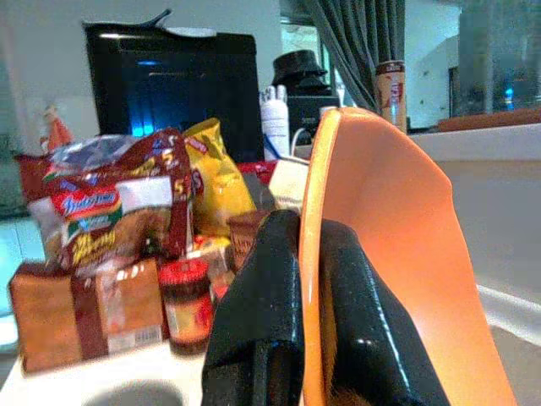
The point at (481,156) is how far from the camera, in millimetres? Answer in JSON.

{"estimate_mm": 398}

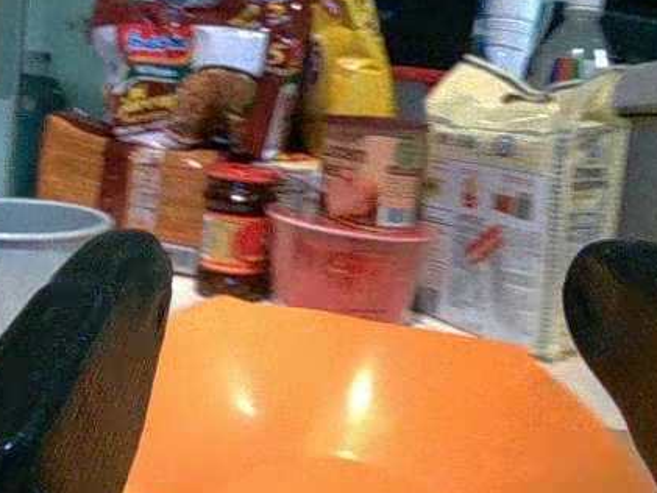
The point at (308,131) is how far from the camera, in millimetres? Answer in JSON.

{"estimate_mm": 588}

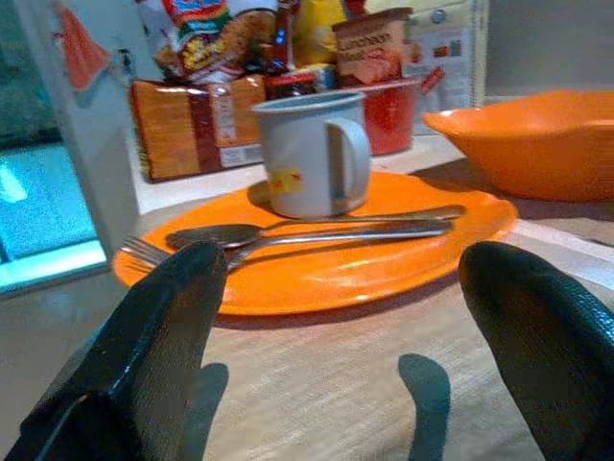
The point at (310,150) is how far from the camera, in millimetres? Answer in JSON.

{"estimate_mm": 266}

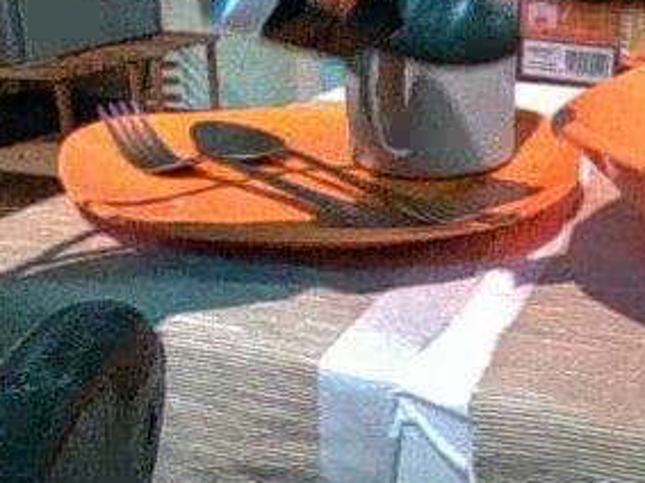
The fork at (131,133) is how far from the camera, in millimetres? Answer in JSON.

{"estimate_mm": 447}

